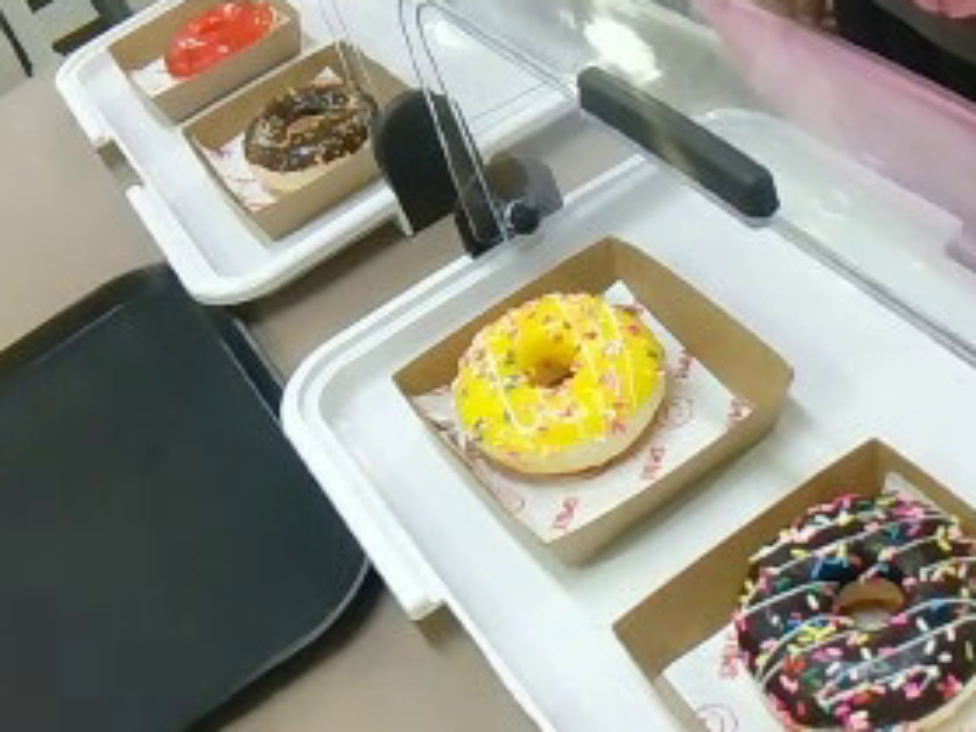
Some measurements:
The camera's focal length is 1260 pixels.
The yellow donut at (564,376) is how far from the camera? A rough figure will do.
The yellow donut at (564,376) is at a depth of 56cm.
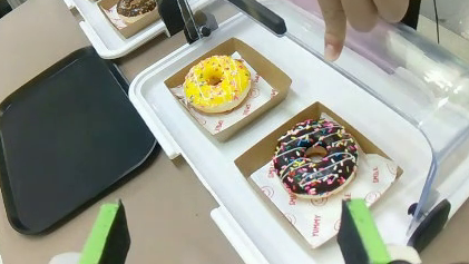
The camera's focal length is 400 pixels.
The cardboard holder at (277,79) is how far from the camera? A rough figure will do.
The cardboard holder at (277,79) is at a depth of 54cm.
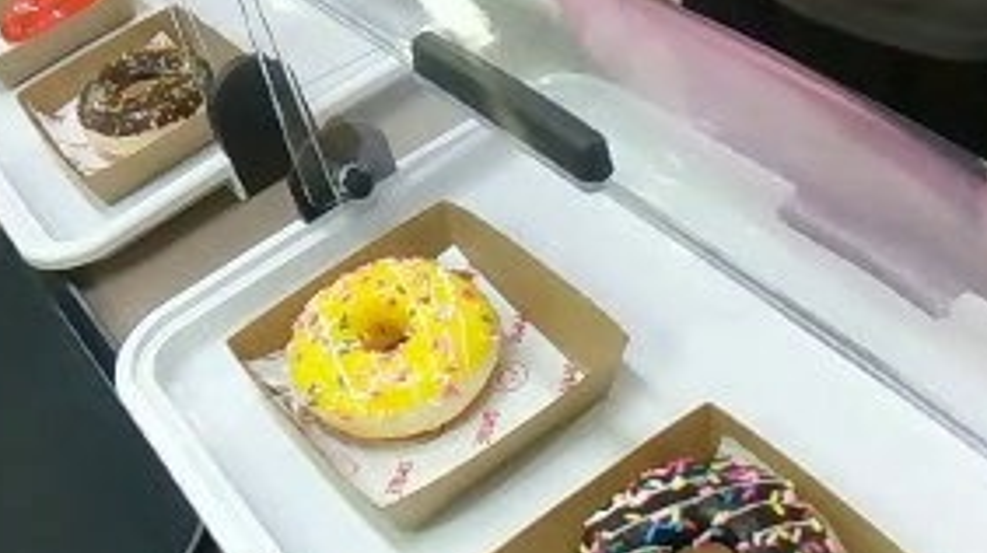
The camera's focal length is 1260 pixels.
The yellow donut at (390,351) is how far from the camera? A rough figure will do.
The yellow donut at (390,351) is at a depth of 56cm.
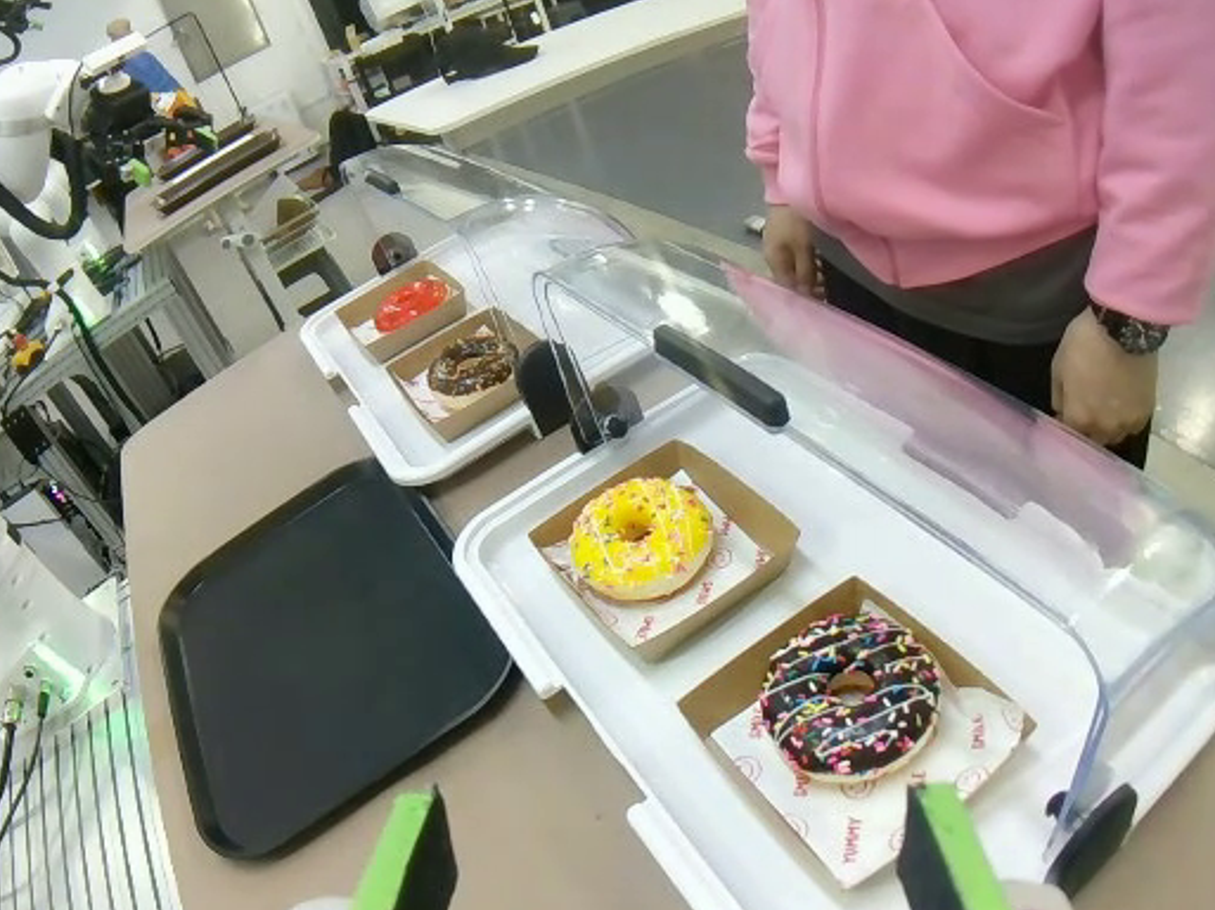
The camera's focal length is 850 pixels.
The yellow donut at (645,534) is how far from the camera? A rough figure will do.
The yellow donut at (645,534) is at a depth of 56cm.
